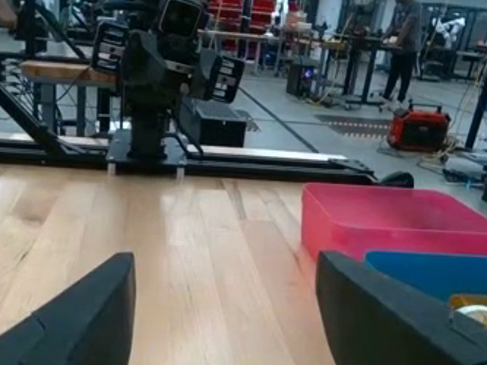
In image terms, is the blue bin at (443,276) left of the end effector? (Y/N)
N
What is the forward (approach-axis) distance from the jaw tips to the blue bin at (443,276) in cm?
~25.6 centimetres
